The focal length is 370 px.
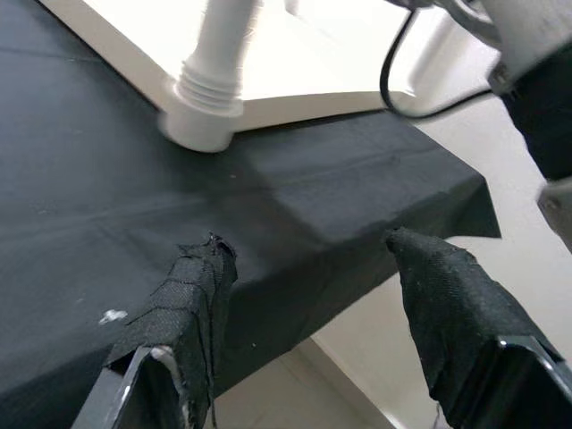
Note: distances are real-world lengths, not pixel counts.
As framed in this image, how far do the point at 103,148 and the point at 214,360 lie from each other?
0.169 m

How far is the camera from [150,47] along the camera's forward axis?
0.933 feet

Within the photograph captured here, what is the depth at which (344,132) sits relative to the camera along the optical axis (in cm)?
41.1

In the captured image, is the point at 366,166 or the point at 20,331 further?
the point at 366,166

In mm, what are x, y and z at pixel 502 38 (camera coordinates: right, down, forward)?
(99, -80, 164)

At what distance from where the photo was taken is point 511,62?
0.162m

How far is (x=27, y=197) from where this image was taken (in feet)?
0.531

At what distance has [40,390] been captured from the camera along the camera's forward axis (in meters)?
0.118

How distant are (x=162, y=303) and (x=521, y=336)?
0.209 ft

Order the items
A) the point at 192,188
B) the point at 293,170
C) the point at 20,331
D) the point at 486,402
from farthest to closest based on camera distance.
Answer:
the point at 293,170 > the point at 192,188 > the point at 20,331 > the point at 486,402

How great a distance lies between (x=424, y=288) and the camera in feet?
0.274

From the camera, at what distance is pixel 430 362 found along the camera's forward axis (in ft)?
0.258

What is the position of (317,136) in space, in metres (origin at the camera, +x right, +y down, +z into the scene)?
(0.032, -0.078, 0.368)

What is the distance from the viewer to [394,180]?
36.5cm

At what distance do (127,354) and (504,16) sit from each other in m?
0.198

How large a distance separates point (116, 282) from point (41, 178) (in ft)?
0.227

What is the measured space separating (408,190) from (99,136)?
0.278 m

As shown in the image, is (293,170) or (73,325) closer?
(73,325)

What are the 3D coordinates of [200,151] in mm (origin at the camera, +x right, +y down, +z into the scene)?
(-58, -42, 247)

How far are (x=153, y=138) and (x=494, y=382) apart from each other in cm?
22.7

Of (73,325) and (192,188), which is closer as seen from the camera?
(73,325)

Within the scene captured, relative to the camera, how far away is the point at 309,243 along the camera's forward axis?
229 millimetres

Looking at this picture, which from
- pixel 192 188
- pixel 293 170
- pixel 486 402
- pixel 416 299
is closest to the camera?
pixel 486 402
